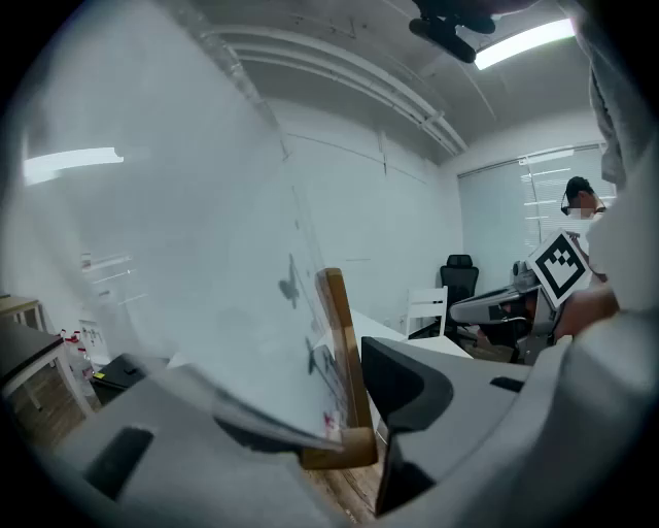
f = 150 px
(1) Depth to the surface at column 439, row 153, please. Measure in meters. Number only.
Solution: 2.03
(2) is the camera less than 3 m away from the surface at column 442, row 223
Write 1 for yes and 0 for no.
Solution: 1
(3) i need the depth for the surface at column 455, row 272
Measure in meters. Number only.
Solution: 1.76
